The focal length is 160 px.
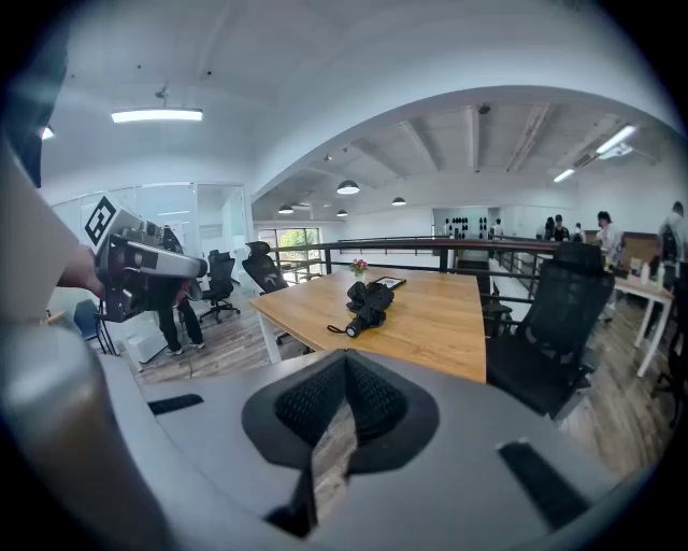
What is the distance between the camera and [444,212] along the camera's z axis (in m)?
5.52

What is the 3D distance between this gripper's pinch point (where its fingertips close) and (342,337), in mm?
375

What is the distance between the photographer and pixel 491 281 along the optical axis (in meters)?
3.77

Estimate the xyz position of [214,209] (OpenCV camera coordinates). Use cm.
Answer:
(-281.8, -136.3, 279.3)

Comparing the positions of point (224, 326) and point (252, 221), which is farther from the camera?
point (252, 221)

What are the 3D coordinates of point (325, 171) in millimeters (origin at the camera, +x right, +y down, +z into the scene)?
(-637, -3130, 4528)

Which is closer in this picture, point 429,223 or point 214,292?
point 214,292

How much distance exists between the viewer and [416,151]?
3.84 m

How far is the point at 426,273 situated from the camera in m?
1.07

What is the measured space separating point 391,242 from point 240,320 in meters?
2.38

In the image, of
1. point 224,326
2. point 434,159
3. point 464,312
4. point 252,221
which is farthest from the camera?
point 434,159

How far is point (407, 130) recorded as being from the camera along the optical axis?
2950mm

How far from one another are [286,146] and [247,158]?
4.526 ft

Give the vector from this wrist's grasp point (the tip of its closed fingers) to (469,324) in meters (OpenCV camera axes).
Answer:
(0.405, 0.114, 0.330)

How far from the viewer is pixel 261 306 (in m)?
0.71

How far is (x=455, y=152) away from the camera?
139.75 inches

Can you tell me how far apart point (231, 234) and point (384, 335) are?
4.09 metres

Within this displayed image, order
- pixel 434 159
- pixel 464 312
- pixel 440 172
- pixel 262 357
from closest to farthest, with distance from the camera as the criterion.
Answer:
1. pixel 464 312
2. pixel 262 357
3. pixel 434 159
4. pixel 440 172

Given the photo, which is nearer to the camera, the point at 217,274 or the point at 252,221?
the point at 217,274

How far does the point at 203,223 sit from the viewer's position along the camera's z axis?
2.68 meters

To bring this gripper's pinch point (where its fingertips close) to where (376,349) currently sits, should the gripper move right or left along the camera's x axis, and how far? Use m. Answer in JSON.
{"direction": "right", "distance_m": 0.087}

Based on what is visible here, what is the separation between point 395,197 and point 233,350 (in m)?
6.64

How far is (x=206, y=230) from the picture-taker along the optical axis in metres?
2.79

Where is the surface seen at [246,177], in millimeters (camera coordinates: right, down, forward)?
(-2029, -1963, 2739)

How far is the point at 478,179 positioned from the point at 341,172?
460.1 centimetres

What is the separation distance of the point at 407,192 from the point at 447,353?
650.6 cm

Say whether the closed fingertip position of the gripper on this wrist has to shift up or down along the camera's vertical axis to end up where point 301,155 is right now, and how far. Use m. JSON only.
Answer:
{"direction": "up", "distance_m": 1.582}
